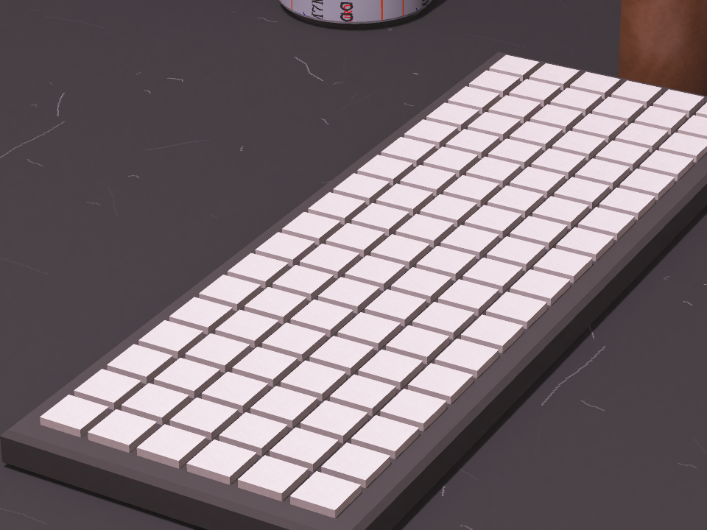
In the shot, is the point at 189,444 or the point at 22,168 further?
the point at 22,168

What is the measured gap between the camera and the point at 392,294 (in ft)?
2.802

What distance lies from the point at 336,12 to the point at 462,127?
0.149 meters

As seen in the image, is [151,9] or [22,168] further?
[151,9]

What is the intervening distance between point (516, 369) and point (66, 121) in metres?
0.292

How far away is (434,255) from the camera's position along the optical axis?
879mm

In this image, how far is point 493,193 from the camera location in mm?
929

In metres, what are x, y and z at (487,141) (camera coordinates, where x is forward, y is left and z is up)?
(0.965, -0.054, 0.049)

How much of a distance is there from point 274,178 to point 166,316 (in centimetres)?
14.3

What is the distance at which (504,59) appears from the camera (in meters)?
1.037

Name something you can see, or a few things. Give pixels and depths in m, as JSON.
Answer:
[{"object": "keyboard", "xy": [386, 310], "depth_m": 0.844}]

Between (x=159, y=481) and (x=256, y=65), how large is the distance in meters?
0.357

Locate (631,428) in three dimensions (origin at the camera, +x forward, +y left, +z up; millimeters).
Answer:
(806, -93, -55)

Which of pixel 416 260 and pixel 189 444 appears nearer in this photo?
pixel 189 444

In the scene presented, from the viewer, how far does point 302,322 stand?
83.7 cm

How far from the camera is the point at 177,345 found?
0.823m

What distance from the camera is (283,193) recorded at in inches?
37.93

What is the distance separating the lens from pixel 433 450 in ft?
2.526
